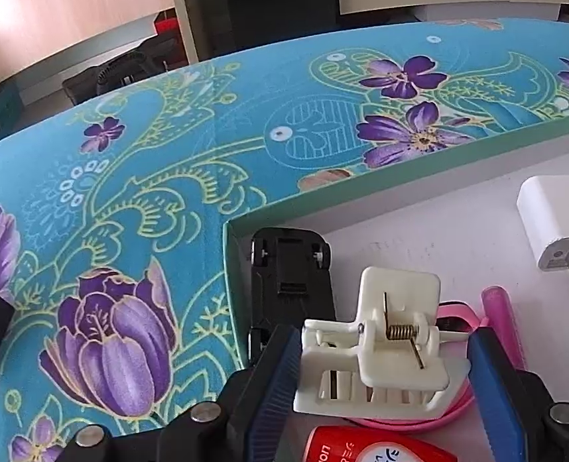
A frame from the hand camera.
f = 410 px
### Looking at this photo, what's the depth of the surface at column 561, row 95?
About 0.250 metres

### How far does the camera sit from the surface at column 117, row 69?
About 0.914 metres

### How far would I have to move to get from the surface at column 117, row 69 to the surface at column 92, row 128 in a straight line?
About 0.719 metres

